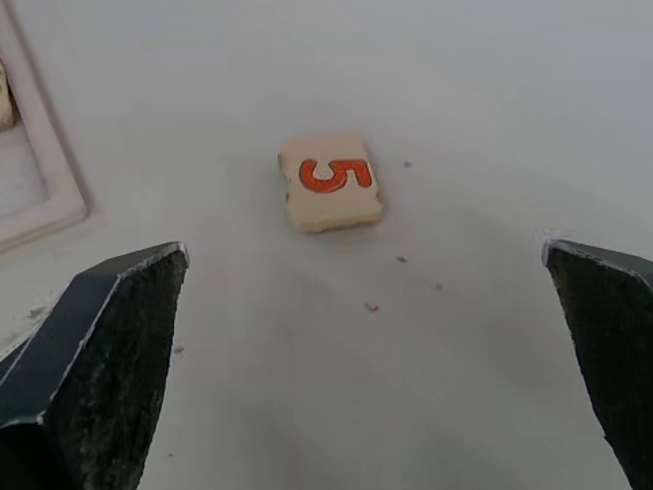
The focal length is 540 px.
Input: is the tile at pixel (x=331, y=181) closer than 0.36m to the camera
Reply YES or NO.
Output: YES.
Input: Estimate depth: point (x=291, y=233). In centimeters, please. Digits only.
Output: 14.8
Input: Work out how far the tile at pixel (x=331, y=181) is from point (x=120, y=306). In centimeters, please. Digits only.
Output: 9.1
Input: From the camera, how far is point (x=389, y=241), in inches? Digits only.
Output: 5.8
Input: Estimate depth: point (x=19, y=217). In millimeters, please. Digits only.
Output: 148
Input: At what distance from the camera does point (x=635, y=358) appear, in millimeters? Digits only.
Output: 76
